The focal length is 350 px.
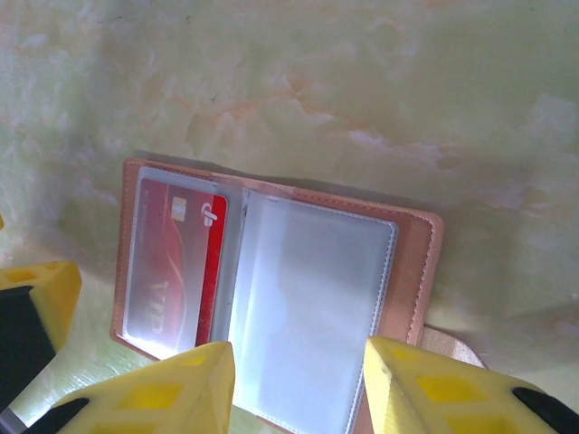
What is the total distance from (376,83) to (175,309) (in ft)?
0.47

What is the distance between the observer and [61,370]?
236 millimetres

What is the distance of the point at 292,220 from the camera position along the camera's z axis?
0.15 m

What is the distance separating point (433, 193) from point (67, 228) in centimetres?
21.9

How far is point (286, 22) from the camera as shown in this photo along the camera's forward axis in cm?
14.8

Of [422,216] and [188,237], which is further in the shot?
[188,237]

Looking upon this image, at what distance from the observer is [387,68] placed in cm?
13.0

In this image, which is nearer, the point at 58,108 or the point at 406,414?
the point at 406,414

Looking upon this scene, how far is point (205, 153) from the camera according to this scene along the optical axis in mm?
170

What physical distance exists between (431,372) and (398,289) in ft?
0.21

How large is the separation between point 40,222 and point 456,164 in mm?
257

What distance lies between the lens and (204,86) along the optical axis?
169 millimetres

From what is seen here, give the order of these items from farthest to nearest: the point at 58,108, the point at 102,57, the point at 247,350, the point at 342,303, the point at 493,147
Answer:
the point at 58,108 → the point at 102,57 → the point at 247,350 → the point at 342,303 → the point at 493,147

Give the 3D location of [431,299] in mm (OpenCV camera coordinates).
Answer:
(51, 30, 128)

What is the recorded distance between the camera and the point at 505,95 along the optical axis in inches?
4.50

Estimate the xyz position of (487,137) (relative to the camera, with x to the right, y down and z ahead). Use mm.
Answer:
(66, -27, 117)

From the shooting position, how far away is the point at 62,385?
0.778 feet
